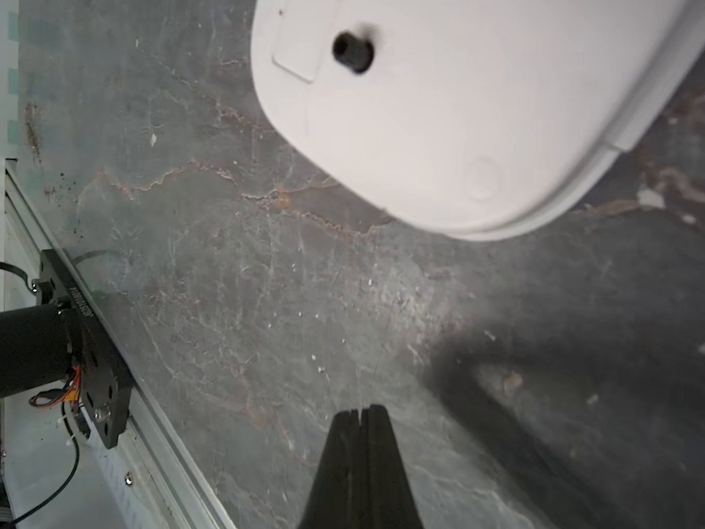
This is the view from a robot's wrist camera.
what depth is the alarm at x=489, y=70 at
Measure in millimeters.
I'd say 58 mm.

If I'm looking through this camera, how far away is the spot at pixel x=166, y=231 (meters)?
Estimated at 0.214 m.

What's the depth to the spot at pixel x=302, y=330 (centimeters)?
15.1 cm or so.

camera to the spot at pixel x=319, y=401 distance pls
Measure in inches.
About 5.9 in from the camera.

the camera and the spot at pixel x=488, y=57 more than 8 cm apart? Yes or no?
No.

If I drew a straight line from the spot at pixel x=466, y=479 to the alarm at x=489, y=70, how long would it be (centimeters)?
Best guess: 10.9 cm.

